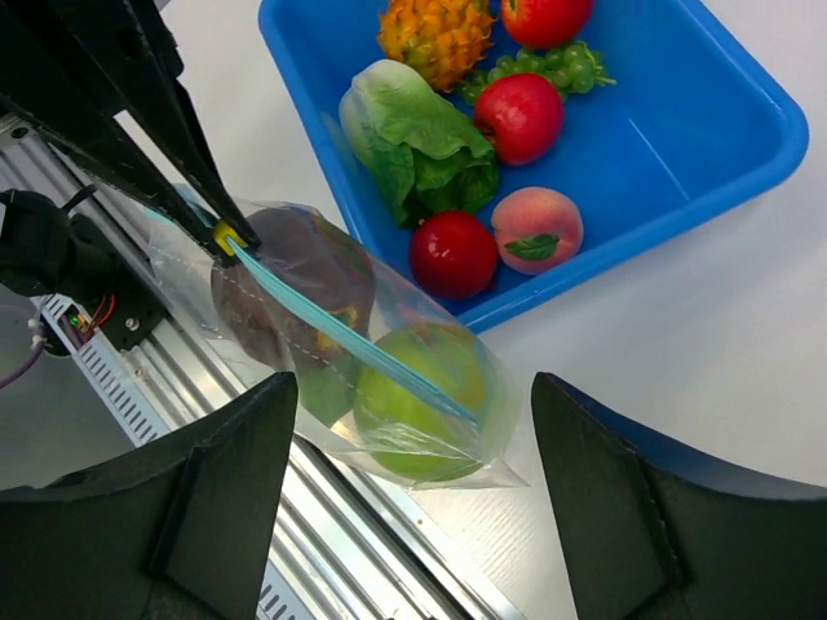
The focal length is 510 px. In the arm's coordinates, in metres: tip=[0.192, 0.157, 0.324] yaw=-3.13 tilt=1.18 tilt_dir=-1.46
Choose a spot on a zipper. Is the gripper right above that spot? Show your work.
Zipper: at (350, 341)
Where the gripper would land: (502, 439)
Offset right in the picture ~ -0.025 m
Offset up in the picture ~ 0.015 m
Picture right, in the arm's axes = (cos(yaw), sin(yaw)) = (cos(-3.13), sin(-3.13)) = (-1.000, -0.012)
Picture up, in the arm's axes = (-sin(yaw), cos(yaw)) = (0.012, -1.000)
Move = offset right * picture right + offset up * picture up = -0.025 * (-1.000, -0.012) + 0.015 * (0.012, -1.000) = (0.025, -0.015) m
Goal = tip + move = (0.192, 0.157) + (0.025, -0.015) = (0.217, 0.142) m
Distance to move = sqrt(0.025**2 + (-0.015)**2) = 0.029 m
Lined up (within 0.02 m)? 0.029 >= 0.02, so no
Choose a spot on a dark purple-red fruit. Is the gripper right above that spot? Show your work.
Dark purple-red fruit: at (299, 277)
Where the gripper would land: (502, 439)
Offset right in the picture ~ -0.056 m
Offset up in the picture ~ 0.050 m
Picture right, in the arm's axes = (cos(yaw), sin(yaw)) = (cos(-3.13), sin(-3.13)) = (-1.000, -0.012)
Picture up, in the arm's axes = (-sin(yaw), cos(yaw)) = (0.012, -1.000)
Move = offset right * picture right + offset up * picture up = -0.056 * (-1.000, -0.012) + 0.050 * (0.012, -1.000) = (0.057, -0.049) m
Goal = tip + move = (0.192, 0.157) + (0.057, -0.049) = (0.249, 0.108) m
Distance to move = sqrt(0.057**2 + (-0.049)**2) = 0.075 m
Lined up (within 0.02 m)? 0.075 >= 0.02, so no
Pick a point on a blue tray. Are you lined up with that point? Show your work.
Blue tray: at (763, 116)
Where the gripper would land: (502, 439)
Offset right in the picture ~ 0.197 m
Offset up in the picture ~ 0.203 m
Picture right, in the arm's axes = (cos(yaw), sin(yaw)) = (cos(-3.13), sin(-3.13)) = (-1.000, -0.012)
Picture up, in the arm's axes = (-sin(yaw), cos(yaw)) = (0.012, -1.000)
Move = offset right * picture right + offset up * picture up = 0.197 * (-1.000, -0.012) + 0.203 * (0.012, -1.000) = (-0.195, -0.205) m
Goal = tip + move = (0.192, 0.157) + (-0.195, -0.205) = (-0.003, -0.048) m
Distance to move = sqrt((-0.195)**2 + (-0.205)**2) = 0.283 m
Lined up (within 0.02 m)? 0.283 >= 0.02, so no
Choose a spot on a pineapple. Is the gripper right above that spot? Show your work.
Pineapple: at (438, 31)
Where the gripper would land: (502, 439)
Offset right in the picture ~ -0.032 m
Offset up in the picture ~ 0.356 m
Picture right, in the arm's axes = (cos(yaw), sin(yaw)) = (cos(-3.13), sin(-3.13)) = (-1.000, -0.012)
Picture up, in the arm's axes = (-sin(yaw), cos(yaw)) = (0.012, -1.000)
Move = offset right * picture right + offset up * picture up = -0.032 * (-1.000, -0.012) + 0.356 * (0.012, -1.000) = (0.036, -0.356) m
Goal = tip + move = (0.192, 0.157) + (0.036, -0.356) = (0.228, -0.199) m
Distance to move = sqrt(0.036**2 + (-0.356)**2) = 0.358 m
Lined up (within 0.02 m)? 0.358 >= 0.02, so no
